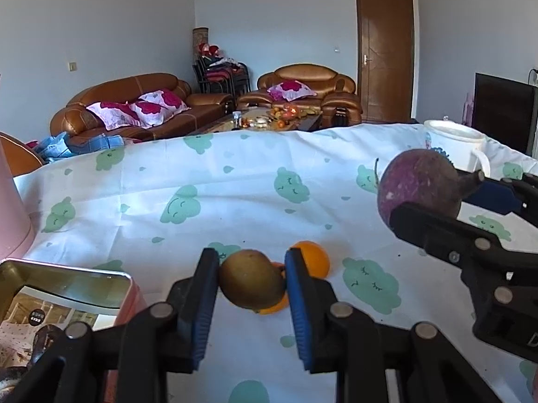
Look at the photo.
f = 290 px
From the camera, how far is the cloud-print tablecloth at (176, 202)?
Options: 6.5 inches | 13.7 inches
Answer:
13.7 inches
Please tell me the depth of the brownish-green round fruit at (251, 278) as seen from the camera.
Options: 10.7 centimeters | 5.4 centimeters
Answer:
10.7 centimeters
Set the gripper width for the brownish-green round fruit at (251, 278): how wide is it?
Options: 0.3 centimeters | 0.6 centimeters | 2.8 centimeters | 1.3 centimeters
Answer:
2.8 centimeters
